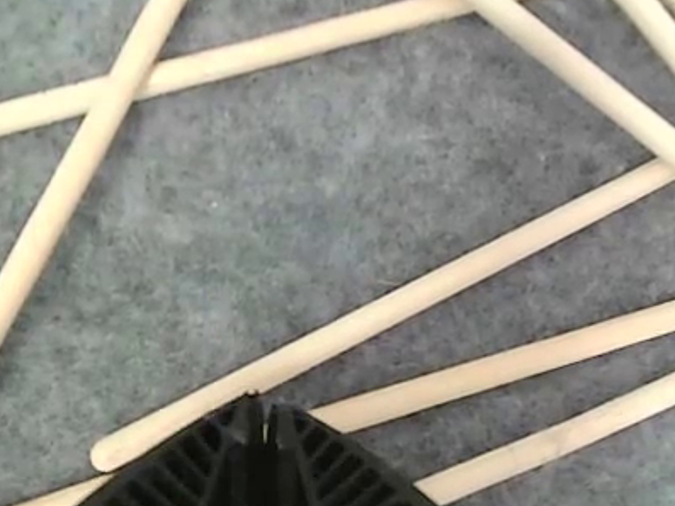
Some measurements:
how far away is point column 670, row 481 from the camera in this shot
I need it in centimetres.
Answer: It's 15.2 cm away.
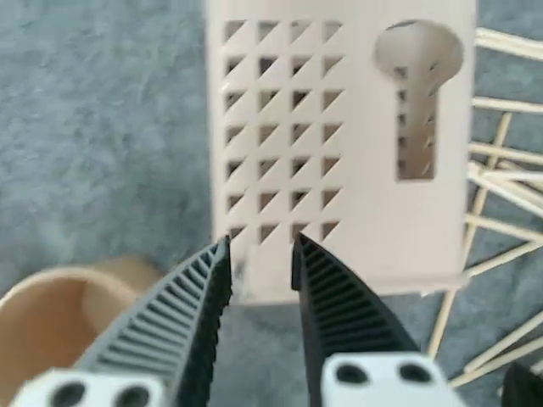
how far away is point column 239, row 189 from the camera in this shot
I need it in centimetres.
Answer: It's 18.8 cm away.
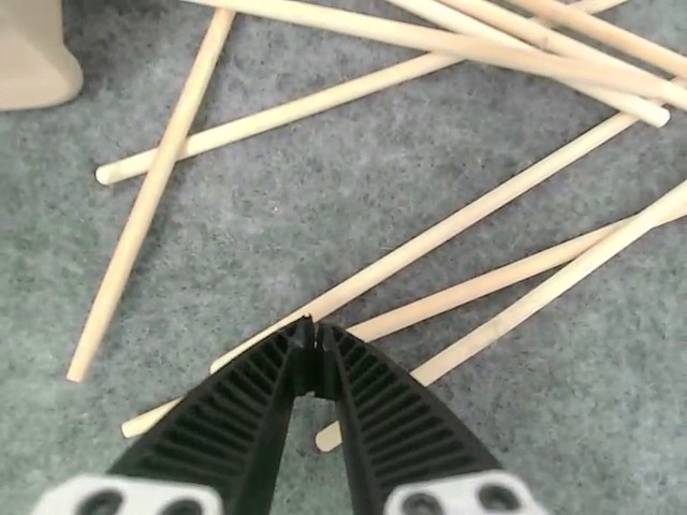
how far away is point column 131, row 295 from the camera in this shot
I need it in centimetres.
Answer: It's 14.2 cm away.
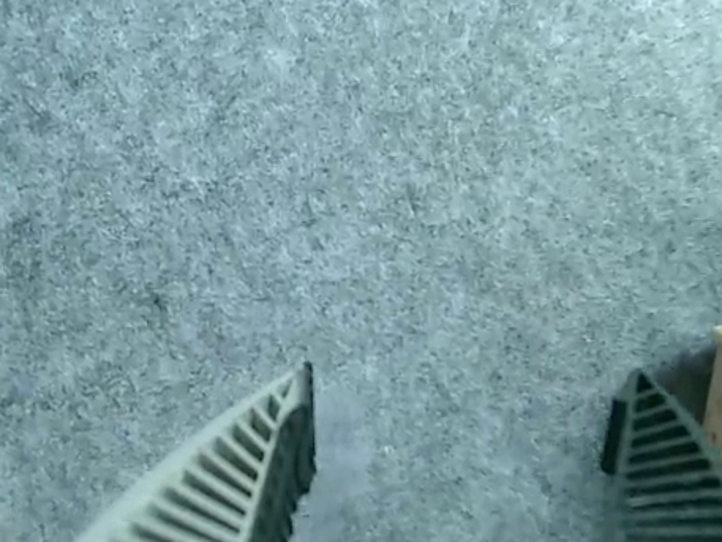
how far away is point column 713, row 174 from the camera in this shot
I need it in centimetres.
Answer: It's 18.6 cm away.
